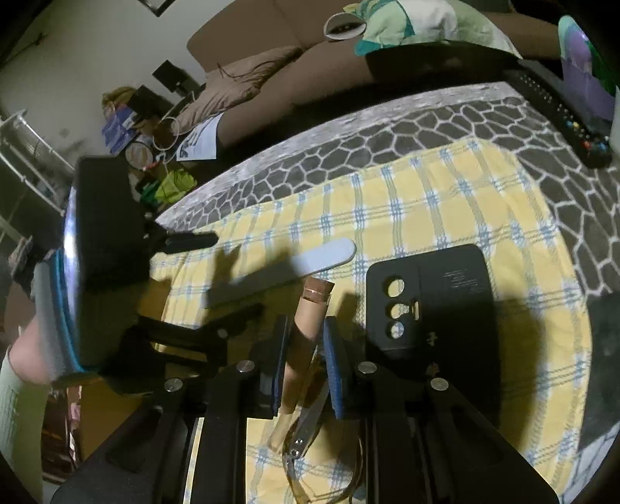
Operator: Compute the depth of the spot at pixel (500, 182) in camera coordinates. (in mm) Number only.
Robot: 123
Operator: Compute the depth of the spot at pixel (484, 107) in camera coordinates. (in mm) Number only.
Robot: 163
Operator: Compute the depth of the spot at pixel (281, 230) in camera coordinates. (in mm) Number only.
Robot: 221
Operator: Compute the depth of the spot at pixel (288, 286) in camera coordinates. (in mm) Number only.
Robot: 186
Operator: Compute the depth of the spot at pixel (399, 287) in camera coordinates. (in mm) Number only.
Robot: 136
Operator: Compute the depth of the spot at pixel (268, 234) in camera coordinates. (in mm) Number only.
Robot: 228
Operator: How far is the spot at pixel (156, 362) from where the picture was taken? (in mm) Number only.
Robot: 106
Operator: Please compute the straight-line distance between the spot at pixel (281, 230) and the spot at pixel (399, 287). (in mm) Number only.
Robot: 123
